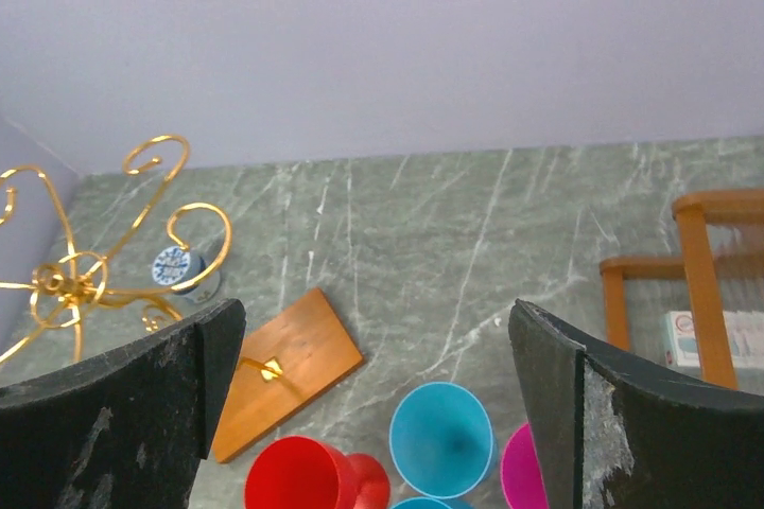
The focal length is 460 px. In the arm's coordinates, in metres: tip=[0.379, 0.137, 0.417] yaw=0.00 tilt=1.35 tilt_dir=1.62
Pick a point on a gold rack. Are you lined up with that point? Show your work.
Gold rack: at (83, 292)
Going straight down, the gripper lands at: (470, 426)
Error right in the image ≈ -0.228 m
Error up in the image ≈ 0.062 m
Image right, in the arm's axes = (cos(yaw), sin(yaw)) = (cos(0.00), sin(0.00)) = (1.000, 0.000)
Image up, in the arm's axes = (-sin(yaw), cos(yaw)) = (0.000, 1.000)
Move = error right * image right + error up * image up = -0.228 * (1.000, 0.000) + 0.062 * (0.000, 1.000) = (-0.228, 0.062) m
New position = tip + move = (0.379, 0.137) + (-0.228, 0.062) = (0.151, 0.199) m
Length of the move = sqrt((-0.228)^2 + 0.062^2) = 0.236 m
Lined up (within 0.02 m)? 0.236 >= 0.02, so no
